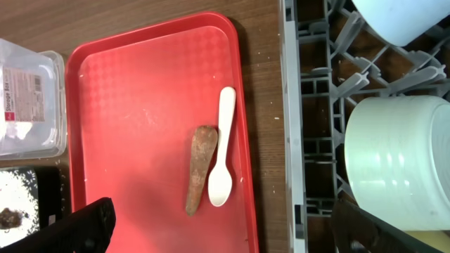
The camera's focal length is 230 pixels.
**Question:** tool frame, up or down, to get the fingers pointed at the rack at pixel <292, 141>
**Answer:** down

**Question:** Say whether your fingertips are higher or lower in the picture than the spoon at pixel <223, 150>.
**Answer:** lower

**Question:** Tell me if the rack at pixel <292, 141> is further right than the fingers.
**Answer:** yes

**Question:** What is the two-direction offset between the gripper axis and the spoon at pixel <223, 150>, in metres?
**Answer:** 0.001 metres left, then 0.084 metres down

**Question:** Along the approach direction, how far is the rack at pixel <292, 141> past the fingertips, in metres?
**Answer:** 0.101 metres

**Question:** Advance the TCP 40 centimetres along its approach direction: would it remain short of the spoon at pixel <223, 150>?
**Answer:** no

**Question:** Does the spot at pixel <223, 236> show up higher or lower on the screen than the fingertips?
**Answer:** lower

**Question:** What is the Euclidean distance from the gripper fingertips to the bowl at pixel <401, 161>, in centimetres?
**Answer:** 13.4 centimetres

